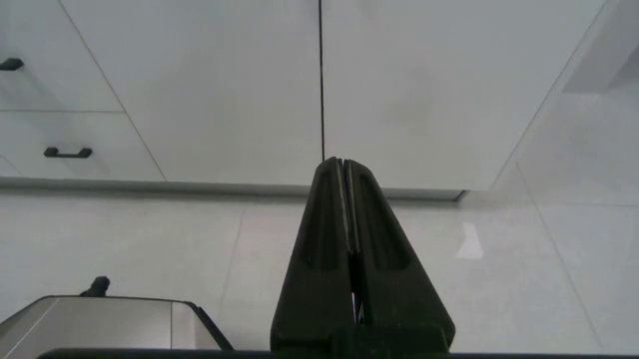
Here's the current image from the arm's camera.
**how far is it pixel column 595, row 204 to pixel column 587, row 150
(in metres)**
roughly 0.226 metres

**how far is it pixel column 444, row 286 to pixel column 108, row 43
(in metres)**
roughly 0.811 metres

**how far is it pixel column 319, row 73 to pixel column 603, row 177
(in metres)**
roughly 0.942 metres

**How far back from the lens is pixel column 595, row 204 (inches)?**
roughly 35.2 inches

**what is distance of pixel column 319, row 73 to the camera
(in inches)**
roughly 22.0 inches

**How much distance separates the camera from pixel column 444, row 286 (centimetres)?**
roughly 73.9 centimetres

